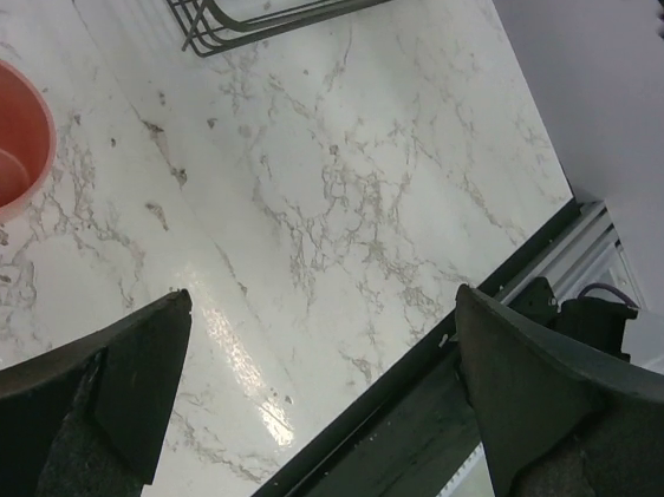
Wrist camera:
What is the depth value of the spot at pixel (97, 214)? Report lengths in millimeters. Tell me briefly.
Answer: 355 mm, roughly.
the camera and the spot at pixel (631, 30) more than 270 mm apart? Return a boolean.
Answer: True
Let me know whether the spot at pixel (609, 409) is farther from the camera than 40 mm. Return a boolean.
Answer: True
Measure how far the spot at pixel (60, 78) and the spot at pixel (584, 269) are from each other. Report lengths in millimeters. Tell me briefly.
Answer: Estimated: 692 mm.
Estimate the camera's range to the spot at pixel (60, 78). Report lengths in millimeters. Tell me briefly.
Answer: Estimated at 349 mm.
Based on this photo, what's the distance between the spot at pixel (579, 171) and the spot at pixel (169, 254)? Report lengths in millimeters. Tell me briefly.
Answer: Roughly 642 mm in a straight line.
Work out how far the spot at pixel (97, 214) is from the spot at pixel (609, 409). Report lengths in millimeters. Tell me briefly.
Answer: 367 mm or so.
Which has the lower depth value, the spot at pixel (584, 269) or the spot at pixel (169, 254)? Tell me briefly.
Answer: The spot at pixel (169, 254) sits closer.
